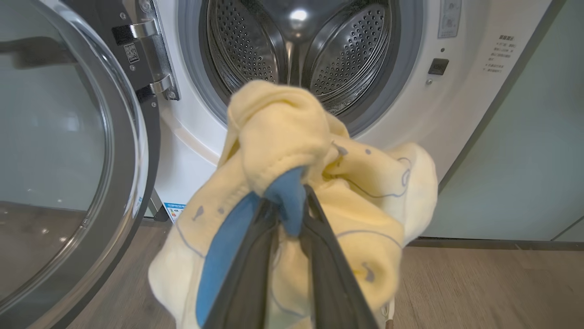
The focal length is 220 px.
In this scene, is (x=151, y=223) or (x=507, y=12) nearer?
(x=507, y=12)

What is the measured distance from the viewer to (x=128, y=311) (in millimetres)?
489

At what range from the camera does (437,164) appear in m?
0.409

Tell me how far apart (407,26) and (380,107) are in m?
0.117

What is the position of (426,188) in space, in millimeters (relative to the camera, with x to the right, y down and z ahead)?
(87, 19, 144)

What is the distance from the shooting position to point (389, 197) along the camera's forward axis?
0.127 meters

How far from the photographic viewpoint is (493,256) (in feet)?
2.062

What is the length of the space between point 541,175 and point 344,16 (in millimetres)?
492

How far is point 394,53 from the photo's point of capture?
12.14 inches

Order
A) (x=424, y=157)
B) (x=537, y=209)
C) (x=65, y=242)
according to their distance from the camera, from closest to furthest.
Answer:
(x=424, y=157) < (x=65, y=242) < (x=537, y=209)

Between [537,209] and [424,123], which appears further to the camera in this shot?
[537,209]

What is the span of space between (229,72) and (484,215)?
626 millimetres

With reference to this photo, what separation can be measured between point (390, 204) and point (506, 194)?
1.697 ft

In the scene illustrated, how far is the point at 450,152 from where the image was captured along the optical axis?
0.390 metres

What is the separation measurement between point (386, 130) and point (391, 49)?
0.431ft

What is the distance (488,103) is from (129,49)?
1.643 feet

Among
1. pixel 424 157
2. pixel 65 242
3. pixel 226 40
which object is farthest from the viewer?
pixel 226 40

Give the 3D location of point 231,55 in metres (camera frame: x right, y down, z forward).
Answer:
(-0.094, -0.163, 0.348)

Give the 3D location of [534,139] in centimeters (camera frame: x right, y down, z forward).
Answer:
(41.9, -3.7, 36.5)

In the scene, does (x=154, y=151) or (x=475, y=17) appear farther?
(x=154, y=151)

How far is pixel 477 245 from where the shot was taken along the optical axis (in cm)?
63.9

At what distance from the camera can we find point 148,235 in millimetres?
639

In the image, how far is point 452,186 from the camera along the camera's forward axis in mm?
447
